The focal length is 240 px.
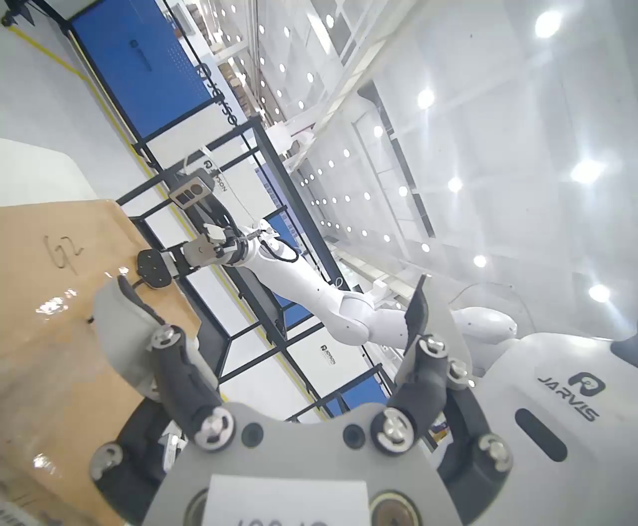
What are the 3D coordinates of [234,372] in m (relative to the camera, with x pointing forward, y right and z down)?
(0.989, -0.294, 0.441)

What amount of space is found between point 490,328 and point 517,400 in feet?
0.617

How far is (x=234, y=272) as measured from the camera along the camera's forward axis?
0.893m

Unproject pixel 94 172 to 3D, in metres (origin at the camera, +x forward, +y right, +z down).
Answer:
(1.683, -1.560, -0.706)

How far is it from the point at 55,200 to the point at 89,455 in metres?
0.526

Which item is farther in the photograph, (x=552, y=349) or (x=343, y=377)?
(x=343, y=377)

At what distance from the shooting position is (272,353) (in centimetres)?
98.7

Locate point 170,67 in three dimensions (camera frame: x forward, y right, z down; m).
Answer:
(2.357, -1.406, -2.093)

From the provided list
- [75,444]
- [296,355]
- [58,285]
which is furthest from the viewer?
[296,355]

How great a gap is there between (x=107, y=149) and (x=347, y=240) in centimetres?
645.7

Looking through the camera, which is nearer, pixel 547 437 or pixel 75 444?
pixel 75 444

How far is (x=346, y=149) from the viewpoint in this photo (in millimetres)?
6760

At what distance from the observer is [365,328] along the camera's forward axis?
55.5cm

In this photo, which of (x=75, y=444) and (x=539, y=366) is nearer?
(x=75, y=444)

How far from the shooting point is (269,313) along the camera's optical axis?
1.016 m

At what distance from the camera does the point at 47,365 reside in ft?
0.504

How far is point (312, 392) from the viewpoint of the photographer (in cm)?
374.5

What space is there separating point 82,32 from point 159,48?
0.840 metres

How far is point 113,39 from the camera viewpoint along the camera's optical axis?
7.183 ft

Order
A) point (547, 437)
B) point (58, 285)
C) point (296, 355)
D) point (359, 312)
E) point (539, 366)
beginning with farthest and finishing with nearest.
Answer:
point (296, 355), point (359, 312), point (539, 366), point (547, 437), point (58, 285)

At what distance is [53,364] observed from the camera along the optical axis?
0.158 m

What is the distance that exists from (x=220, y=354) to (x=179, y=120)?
8.693 ft

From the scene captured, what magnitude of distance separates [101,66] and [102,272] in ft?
11.452
